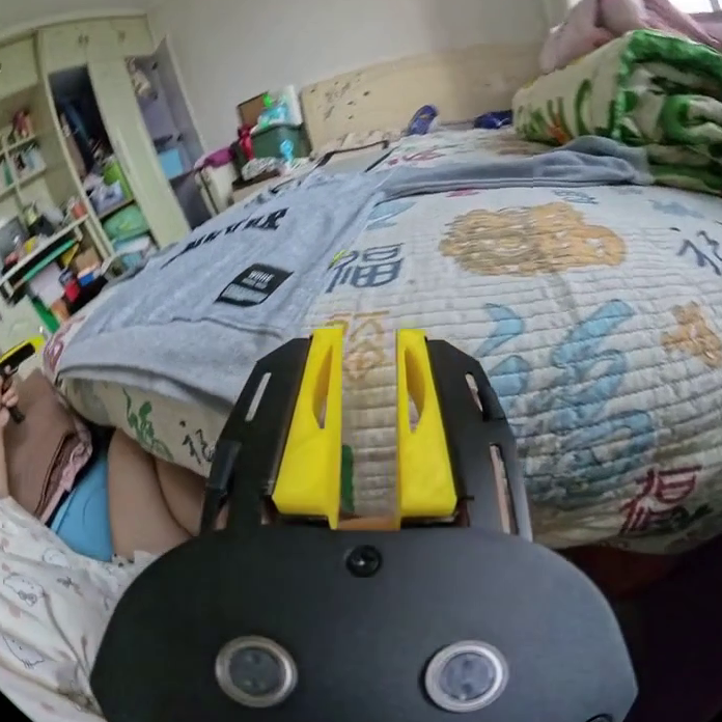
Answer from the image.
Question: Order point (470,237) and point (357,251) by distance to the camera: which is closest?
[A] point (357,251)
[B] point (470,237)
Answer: B

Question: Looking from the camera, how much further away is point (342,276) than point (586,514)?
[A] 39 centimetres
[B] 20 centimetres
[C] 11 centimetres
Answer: B

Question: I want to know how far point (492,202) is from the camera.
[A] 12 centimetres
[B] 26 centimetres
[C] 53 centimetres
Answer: C

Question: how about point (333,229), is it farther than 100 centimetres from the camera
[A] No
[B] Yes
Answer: A

